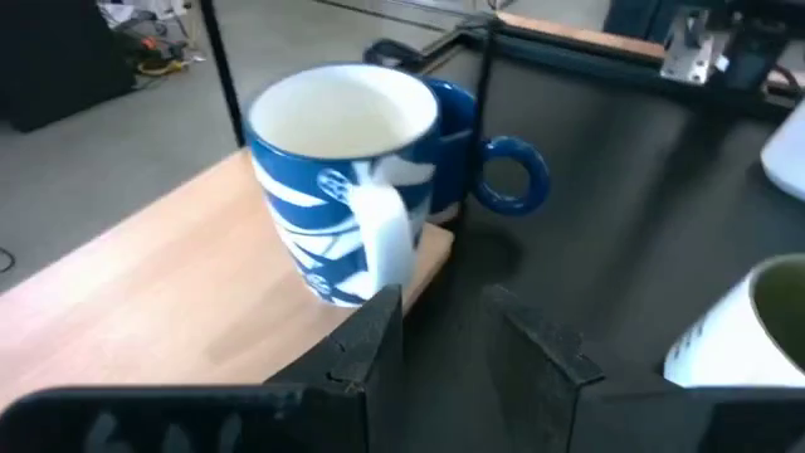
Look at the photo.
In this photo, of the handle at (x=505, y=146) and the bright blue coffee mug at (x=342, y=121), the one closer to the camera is the bright blue coffee mug.
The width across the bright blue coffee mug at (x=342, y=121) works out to 7.7 centimetres.
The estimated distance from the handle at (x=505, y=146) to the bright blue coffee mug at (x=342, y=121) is 15.1 centimetres.
